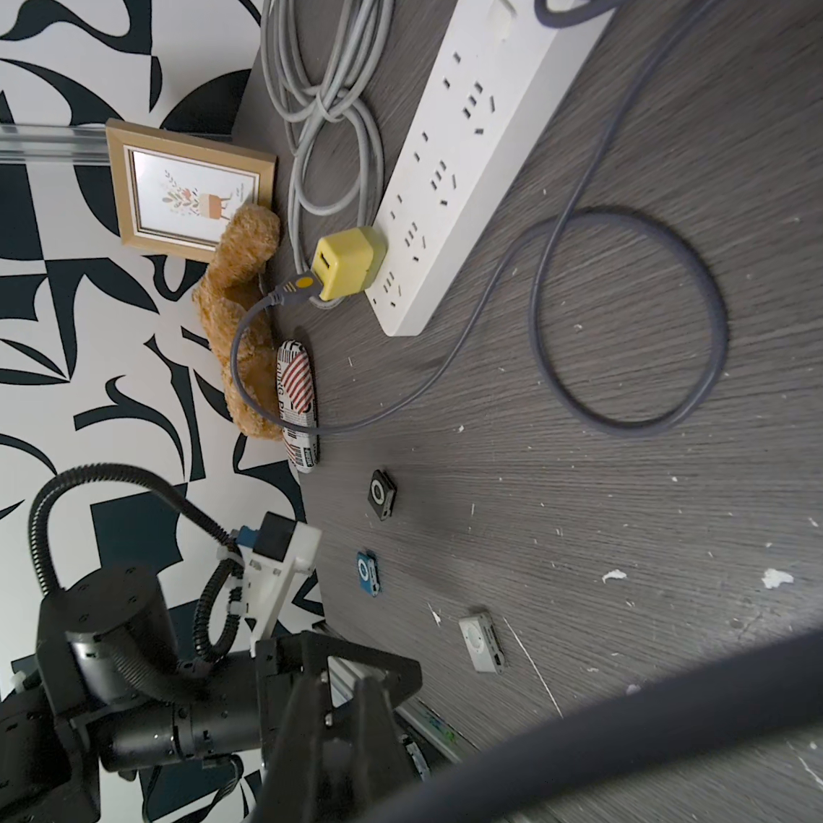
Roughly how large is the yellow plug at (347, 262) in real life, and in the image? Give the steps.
True span ≈ 5.3 cm
Opposite edges: (312, 272), (384, 252)
Span in pixels = √((384 − 312)² + (272 − 252)²) = 75 px
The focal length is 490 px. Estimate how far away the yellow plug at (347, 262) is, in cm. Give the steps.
Distance = focal length × true span / span in pixels = 490 × 5.3 / 75 = 34.6 cm
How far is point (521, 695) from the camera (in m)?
0.35
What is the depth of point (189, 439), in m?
0.73
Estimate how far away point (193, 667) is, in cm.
32.5
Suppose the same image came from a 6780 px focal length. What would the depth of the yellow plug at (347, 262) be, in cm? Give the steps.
Distance = focal length × true span / span in pixels = 6780 × 5.3 / 75 = 479.1 cm
